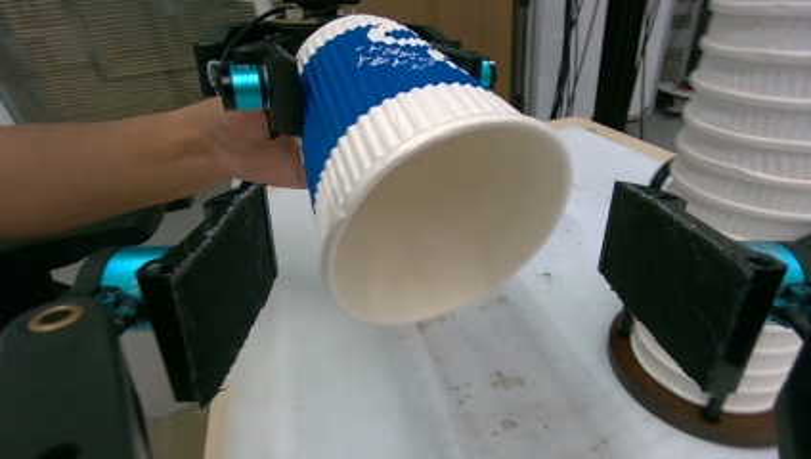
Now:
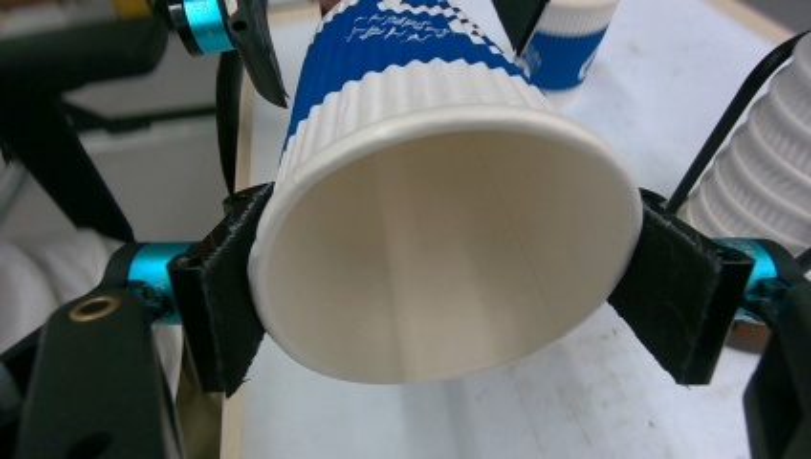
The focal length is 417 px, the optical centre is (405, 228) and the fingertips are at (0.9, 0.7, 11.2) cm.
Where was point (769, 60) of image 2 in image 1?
[658, 177]
